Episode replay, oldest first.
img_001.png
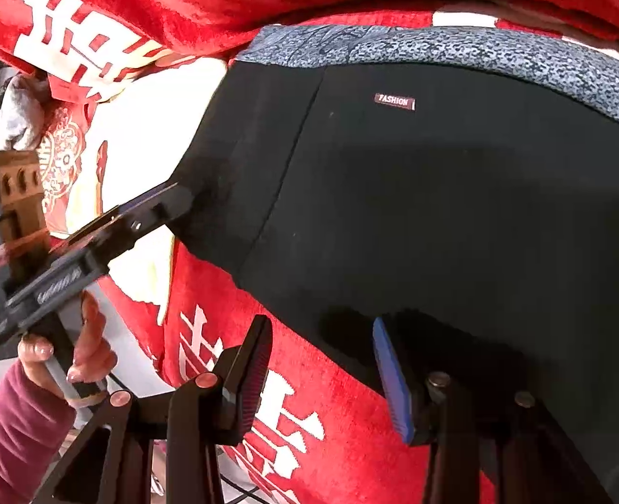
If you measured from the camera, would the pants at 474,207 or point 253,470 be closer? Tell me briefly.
Should be the pants at 474,207.
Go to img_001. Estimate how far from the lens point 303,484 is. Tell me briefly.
Roughly 7.9 inches.
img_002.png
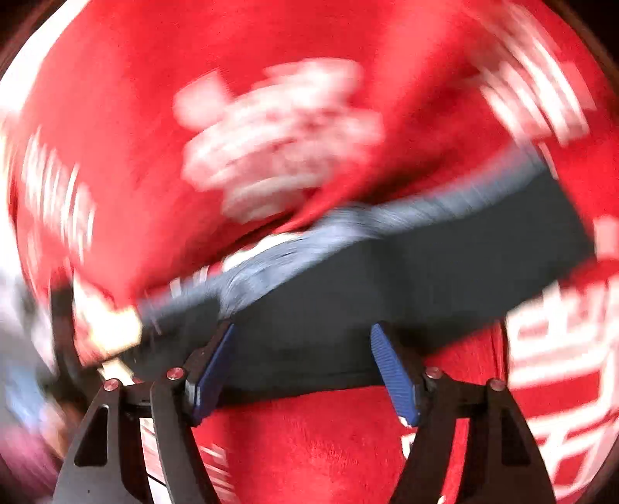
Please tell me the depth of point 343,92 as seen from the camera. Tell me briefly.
Around 6.4 inches.
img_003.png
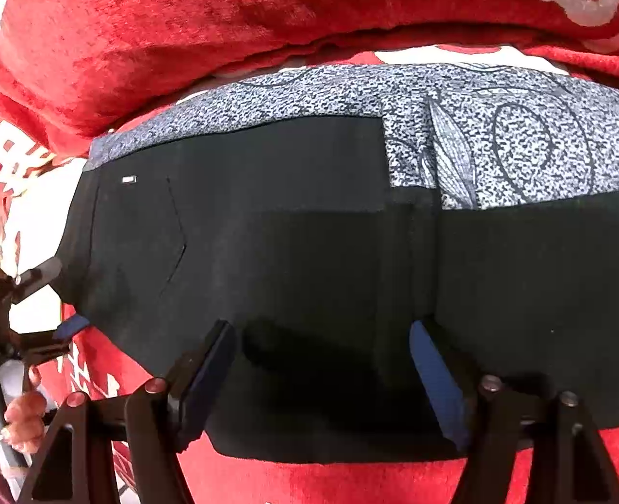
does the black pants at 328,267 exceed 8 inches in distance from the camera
No
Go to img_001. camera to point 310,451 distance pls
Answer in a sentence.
The depth is 7.5 inches.
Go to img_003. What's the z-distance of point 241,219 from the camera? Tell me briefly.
Estimated at 6.1 inches.
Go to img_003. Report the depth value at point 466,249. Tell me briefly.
4.4 inches.
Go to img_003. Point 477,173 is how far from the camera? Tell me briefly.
Depth: 4.4 inches.
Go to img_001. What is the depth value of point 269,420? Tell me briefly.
Looks like 8.4 inches.
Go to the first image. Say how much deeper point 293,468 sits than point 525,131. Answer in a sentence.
It's 4.4 inches farther away.
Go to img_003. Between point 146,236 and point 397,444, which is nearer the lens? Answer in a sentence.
Point 397,444 sits closer.
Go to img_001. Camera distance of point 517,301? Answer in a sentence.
I'd estimate 3.9 inches.
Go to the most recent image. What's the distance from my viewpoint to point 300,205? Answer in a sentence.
I'd say 5.6 inches.
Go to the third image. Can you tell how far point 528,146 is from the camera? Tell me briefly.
Maybe 4.0 inches.
